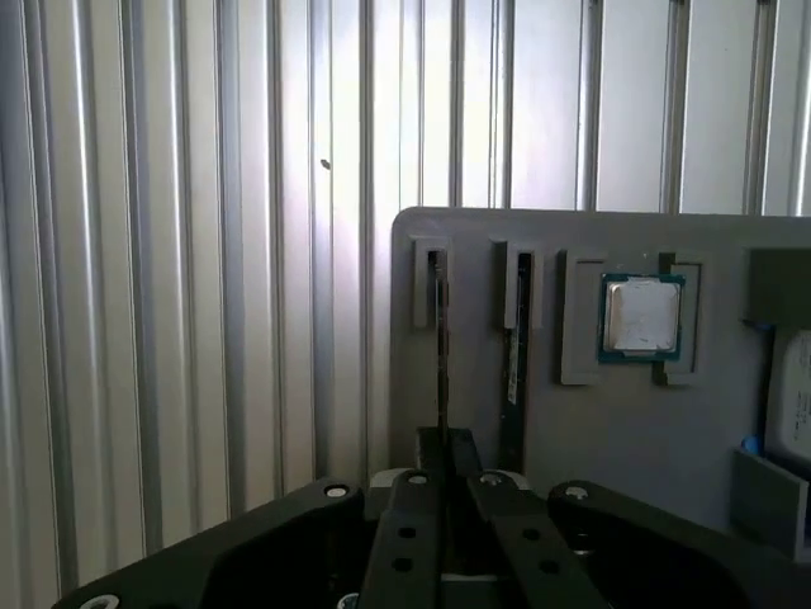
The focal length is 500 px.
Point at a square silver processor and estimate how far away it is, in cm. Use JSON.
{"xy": [640, 303], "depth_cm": 21.0}
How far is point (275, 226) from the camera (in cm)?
22.1
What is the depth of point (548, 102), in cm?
22.0
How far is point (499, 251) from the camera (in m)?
0.21
